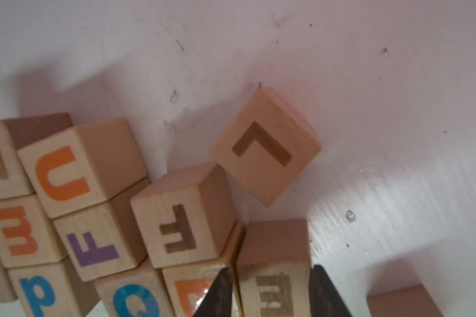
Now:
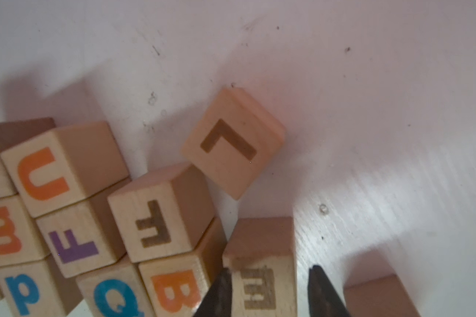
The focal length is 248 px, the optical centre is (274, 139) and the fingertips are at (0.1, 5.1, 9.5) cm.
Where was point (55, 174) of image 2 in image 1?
[75, 174]
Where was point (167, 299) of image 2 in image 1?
[191, 306]
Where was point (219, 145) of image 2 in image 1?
[251, 149]
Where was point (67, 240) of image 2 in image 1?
[86, 243]
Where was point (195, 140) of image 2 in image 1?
[227, 143]
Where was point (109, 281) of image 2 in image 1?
[129, 286]
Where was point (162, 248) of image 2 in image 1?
[186, 254]
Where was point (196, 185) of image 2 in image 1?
[221, 188]
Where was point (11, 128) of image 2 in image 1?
[28, 124]
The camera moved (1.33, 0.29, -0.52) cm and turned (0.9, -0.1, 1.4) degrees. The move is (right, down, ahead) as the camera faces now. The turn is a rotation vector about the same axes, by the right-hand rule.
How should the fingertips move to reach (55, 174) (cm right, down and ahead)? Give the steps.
In image 1: (75, 174)
Lens distortion: small
Corrected for the turn = (75, 174) rotated by (-0.9, 0.1, -1.4) degrees = (76, 183)
Parallax in x = 76 - 55 = 21 px
Pixels from centre = 76 - 274 = -198 px
Depth = (focal length * move right - pixels from centre * move ahead) / parallax = (248 * 1.33 - (-198) * (-0.52)) / 21 = (329.84 - 102.96) / 21 = 226.88 / 21 = 10.8 cm
Right of the camera = (x - centre x) * depth / focal length = (55 - 274) * 10.8 / 248 = -9.5 cm
Down from the camera = (y - centre y) * depth / focal length = (174 - 139) * 10.8 / 248 = 1.5 cm
From the fingertips = (right, down, depth) - fingertips = (-9.5, 1.5, 10.8) - (0.1, 5.1, 9.5) = (-9.6, -3.6, 1.3) cm
Between the fingers? no
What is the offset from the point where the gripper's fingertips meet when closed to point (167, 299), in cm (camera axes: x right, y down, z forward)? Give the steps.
In image 1: (191, 306)
Lens distortion: small
Corrected for the turn = (191, 306) rotated by (-0.9, 0.1, -1.4) degrees = (195, 314)
Parallax in x = 195 - 167 = 28 px
Pixels from centre = 195 - 274 = -79 px
Depth = (focal length * move right - pixels from centre * move ahead) / parallax = (248 * 1.33 - (-79) * (-0.52)) / 28 = (329.84 - 41.08) / 28 = 288.76 / 28 = 10.3 cm
Right of the camera ≈ -4.4 cm
Down from the camera ≈ 6.2 cm
From the fingertips = (right, down, depth) - fingertips = (-4.4, 6.2, 10.3) - (0.1, 5.1, 9.5) = (-4.5, 1.1, 0.8) cm
Between the fingers? maybe
